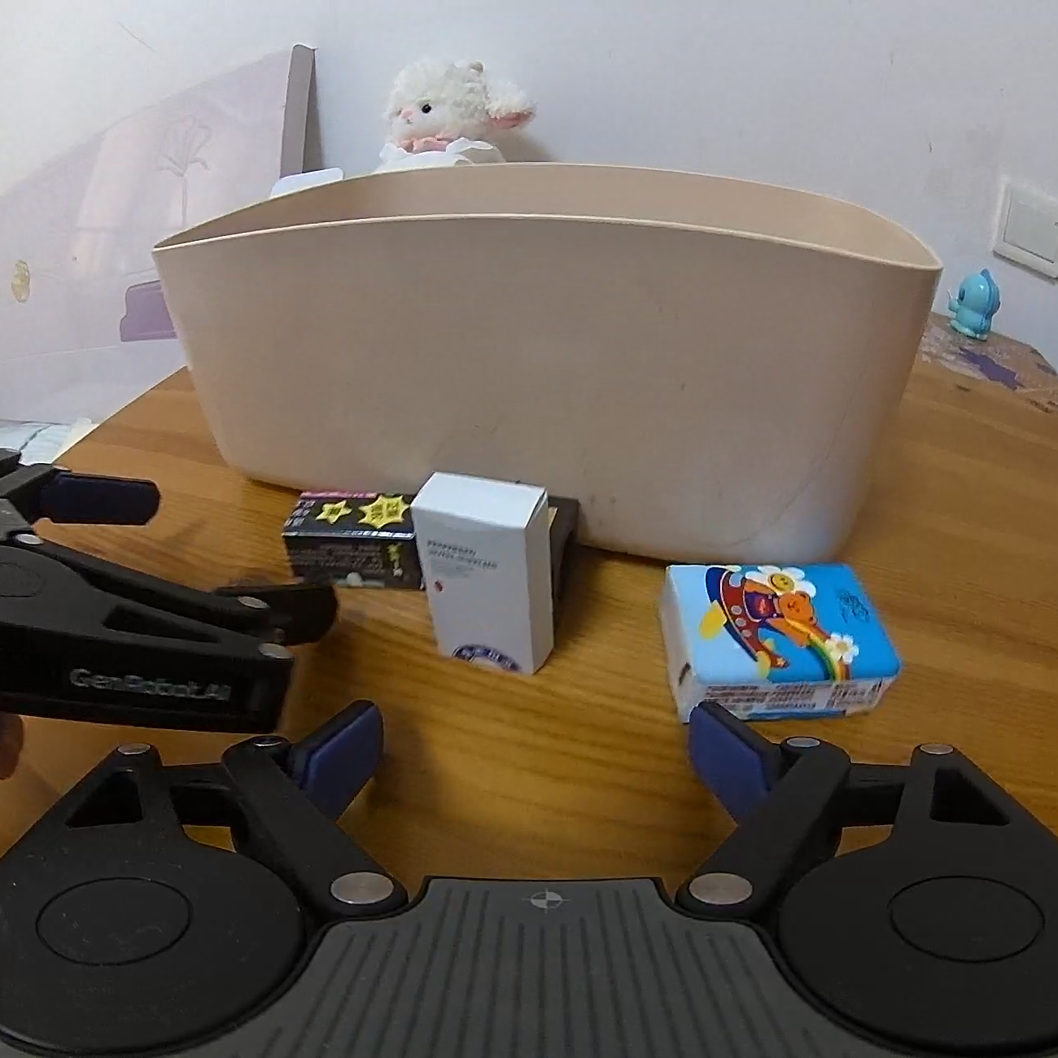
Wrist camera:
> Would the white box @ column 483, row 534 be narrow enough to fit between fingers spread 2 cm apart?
No
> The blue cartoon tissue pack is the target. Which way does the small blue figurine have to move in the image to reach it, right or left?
Left
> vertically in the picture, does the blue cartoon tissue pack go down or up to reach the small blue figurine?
Up
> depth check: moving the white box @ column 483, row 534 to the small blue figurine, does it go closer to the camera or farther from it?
Farther
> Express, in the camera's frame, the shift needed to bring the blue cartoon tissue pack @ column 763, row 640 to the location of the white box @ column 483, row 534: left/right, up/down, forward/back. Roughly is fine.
Left: 7 cm / up: 3 cm / back: 1 cm
